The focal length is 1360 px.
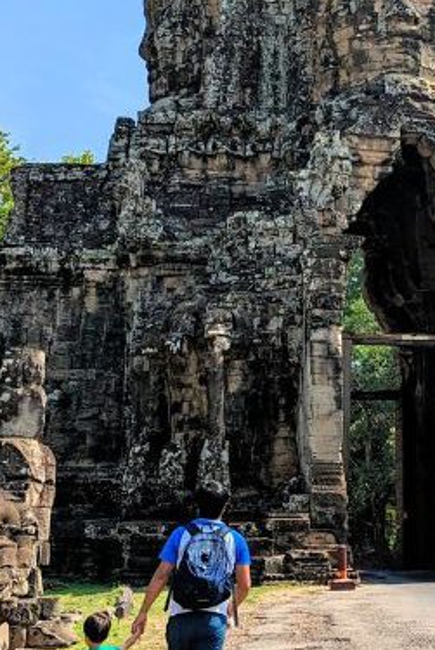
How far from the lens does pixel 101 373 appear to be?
26.0m

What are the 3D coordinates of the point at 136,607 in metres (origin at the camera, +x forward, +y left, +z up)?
(17.09, 0.99, -3.47)

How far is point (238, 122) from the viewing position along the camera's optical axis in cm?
2804

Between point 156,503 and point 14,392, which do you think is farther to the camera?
point 156,503

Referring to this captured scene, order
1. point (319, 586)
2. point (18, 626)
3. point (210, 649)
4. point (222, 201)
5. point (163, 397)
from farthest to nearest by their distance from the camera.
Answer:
point (222, 201) > point (163, 397) > point (319, 586) > point (18, 626) > point (210, 649)

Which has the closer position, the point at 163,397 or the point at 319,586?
the point at 319,586

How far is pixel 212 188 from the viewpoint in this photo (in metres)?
27.9

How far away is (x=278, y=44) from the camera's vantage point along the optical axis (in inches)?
1160

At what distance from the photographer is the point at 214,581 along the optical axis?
7.42m

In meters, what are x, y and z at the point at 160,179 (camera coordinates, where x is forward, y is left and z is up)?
(27.97, 1.18, 3.01)

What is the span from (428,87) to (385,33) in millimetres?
1538

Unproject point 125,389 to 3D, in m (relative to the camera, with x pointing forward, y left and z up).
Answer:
(24.66, 1.64, -1.14)

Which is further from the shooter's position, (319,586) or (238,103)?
(238,103)

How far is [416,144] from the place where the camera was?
24.0m

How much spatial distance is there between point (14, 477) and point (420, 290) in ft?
50.5

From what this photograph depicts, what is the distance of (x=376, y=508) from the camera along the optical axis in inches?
1652

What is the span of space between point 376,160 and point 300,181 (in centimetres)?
140

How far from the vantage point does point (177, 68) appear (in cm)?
3007

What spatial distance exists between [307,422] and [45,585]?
479cm

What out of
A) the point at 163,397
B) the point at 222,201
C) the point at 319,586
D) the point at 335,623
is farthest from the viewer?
the point at 222,201

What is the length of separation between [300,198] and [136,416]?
465 cm

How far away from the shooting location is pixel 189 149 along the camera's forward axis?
28.0 m

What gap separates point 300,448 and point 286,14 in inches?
451
